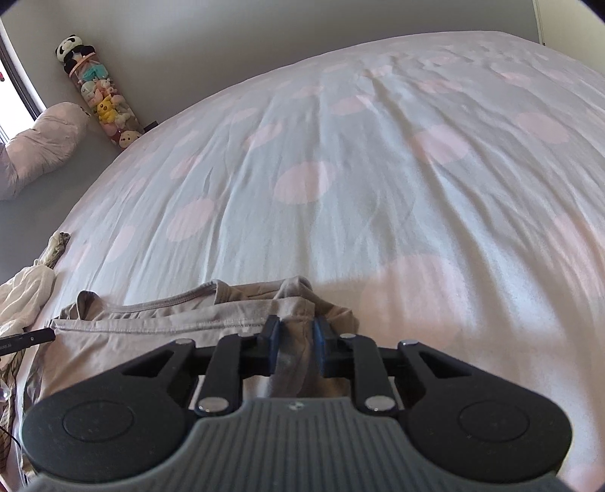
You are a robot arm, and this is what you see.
**Question:** Which object, the surface at (140,134) or the surface at (84,283), has more distance to the camera?
**Answer:** The surface at (140,134)

**Question:** Looking at this photo, is the surface at (126,95) or the surface at (164,276) farther from where the picture was taken?
**Answer:** The surface at (126,95)

**Question:** how far away is the surface at (187,258) from the surface at (140,134)
**Answer:** 2096 mm

**Question:** Where along the depth axis is the surface at (125,246), counting from the camera?
**Answer:** 354 mm

**Question:** Can you tell if the surface at (187,258) is more than 200 mm away from the camera? True or false?
**Answer:** True

**Question:** How far is the surface at (525,149) from where the picture was taken?
**Answer:** 196 mm

**Question:** Based on this photo, what's the distance between the surface at (525,149) and the surface at (126,95)?
**Answer:** 2364 mm

**Question:** Checking: how far is the surface at (84,283) from the surface at (164,276)?
**Answer:** 211 mm

